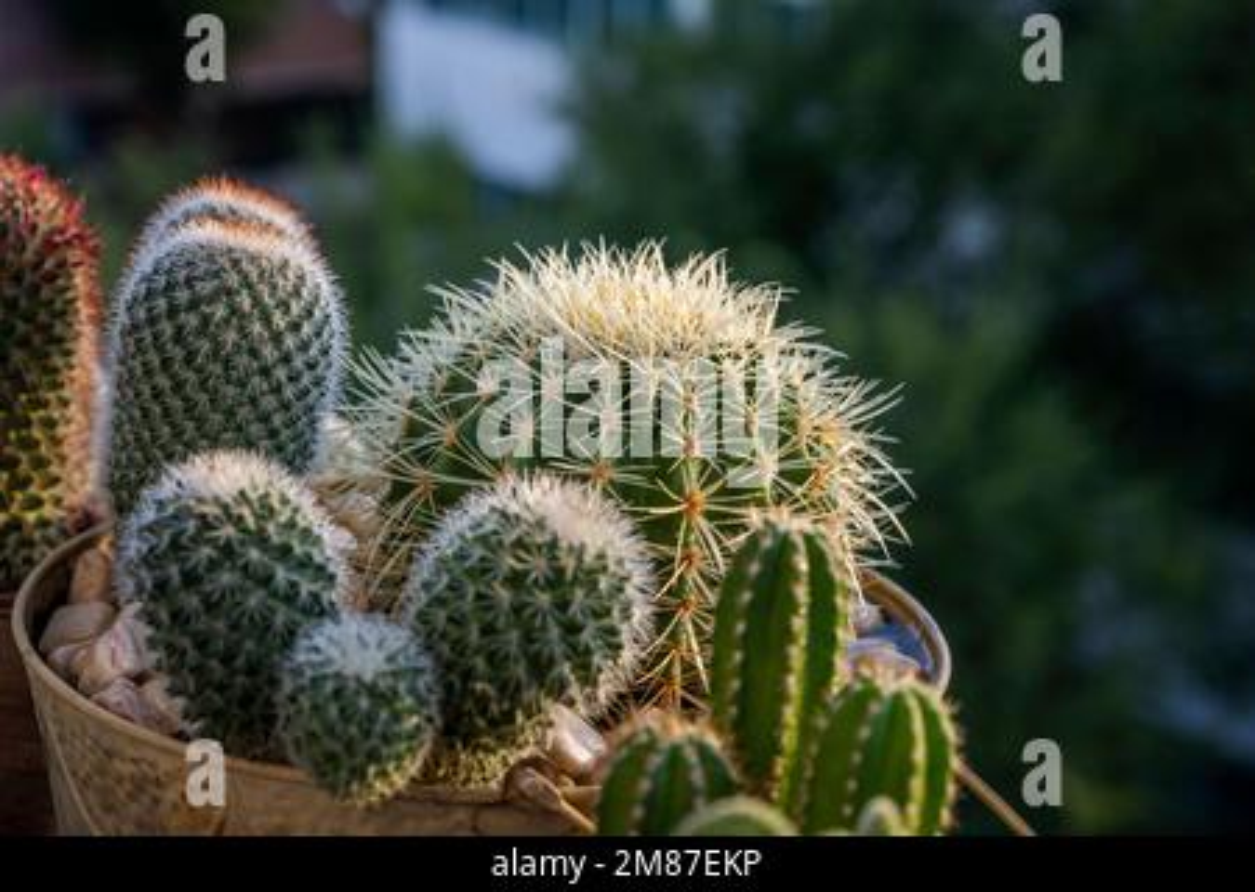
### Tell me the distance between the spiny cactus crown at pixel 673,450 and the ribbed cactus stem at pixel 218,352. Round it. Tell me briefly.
Just about 0.10 meters.

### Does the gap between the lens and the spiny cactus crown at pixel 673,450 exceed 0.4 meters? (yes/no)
yes

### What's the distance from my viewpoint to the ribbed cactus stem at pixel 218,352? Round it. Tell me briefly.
0.64 meters or so.

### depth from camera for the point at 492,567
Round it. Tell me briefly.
Around 0.55 meters.

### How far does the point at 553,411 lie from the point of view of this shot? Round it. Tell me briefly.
Around 0.62 meters.

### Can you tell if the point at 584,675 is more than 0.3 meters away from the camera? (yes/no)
yes

